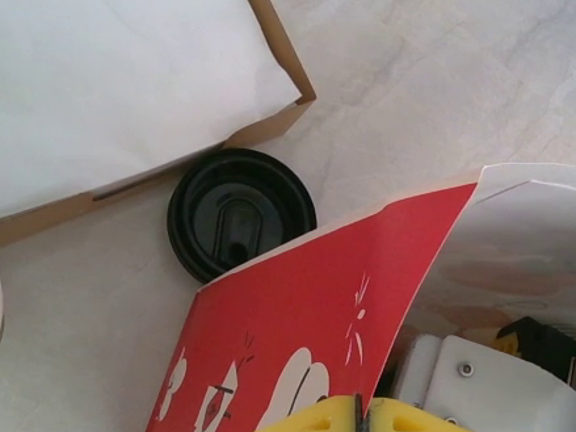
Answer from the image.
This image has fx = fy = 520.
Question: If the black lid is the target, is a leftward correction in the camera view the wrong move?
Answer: No

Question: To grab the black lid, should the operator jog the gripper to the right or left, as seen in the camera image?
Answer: Left

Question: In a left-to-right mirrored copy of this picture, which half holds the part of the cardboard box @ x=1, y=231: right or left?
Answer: Right

